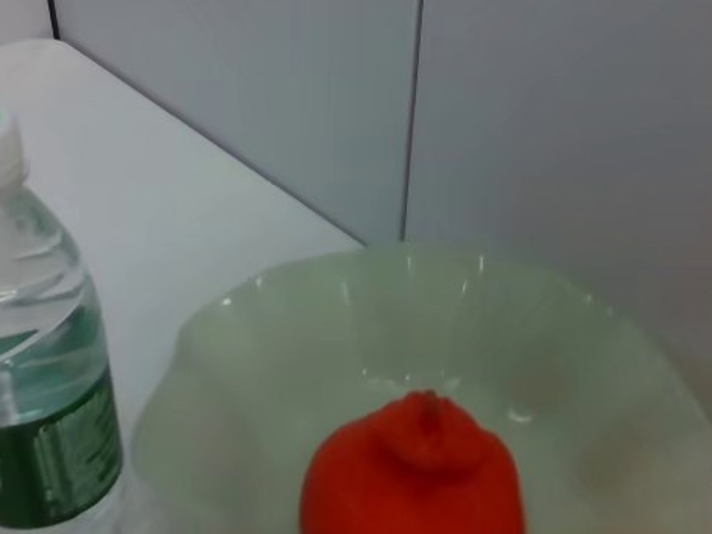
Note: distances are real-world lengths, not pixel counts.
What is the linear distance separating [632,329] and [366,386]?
0.123 meters

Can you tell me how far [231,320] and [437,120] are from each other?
5.57 inches

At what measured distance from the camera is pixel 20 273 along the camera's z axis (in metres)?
0.286

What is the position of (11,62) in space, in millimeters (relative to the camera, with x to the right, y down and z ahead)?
(-260, -154, 706)

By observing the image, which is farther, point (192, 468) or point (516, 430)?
point (516, 430)

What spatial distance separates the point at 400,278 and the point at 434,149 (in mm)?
72

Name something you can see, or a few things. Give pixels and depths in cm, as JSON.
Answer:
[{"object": "bottle", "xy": [9, 395], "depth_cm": 29.9}, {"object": "plate", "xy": [261, 305], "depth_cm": 40.5}, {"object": "orange", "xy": [415, 507], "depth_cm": 32.1}]

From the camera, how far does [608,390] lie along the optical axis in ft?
1.269

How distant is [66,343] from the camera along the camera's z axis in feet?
0.990

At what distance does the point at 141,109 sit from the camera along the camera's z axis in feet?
2.154

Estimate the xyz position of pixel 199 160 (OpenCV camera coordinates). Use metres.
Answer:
(-0.103, -0.070, 0.606)

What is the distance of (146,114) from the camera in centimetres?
65.3

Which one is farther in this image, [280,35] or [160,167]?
[160,167]

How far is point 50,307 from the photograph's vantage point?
11.58 inches

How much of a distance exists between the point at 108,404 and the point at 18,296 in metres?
0.063

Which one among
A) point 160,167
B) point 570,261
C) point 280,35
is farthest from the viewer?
point 160,167

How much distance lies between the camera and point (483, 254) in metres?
0.433

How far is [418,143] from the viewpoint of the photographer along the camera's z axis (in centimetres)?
46.2
